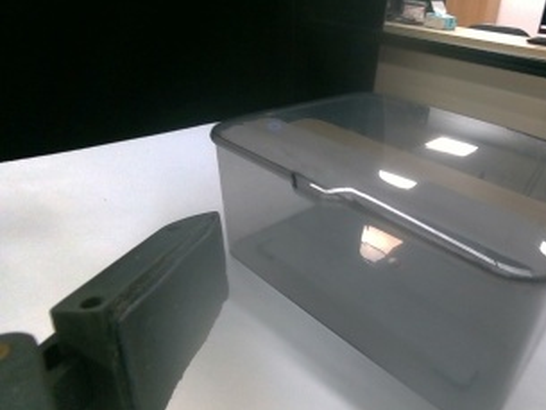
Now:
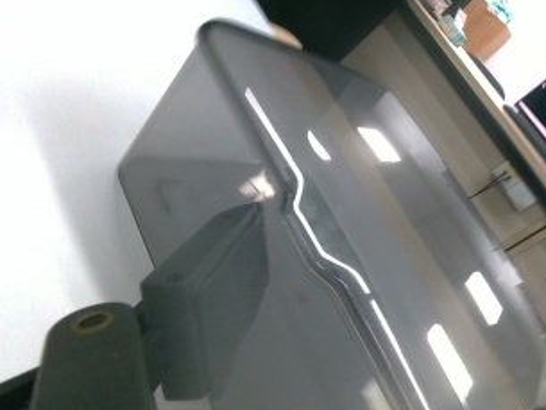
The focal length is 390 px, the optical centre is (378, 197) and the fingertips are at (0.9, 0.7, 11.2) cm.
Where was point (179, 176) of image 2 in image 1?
[271, 236]
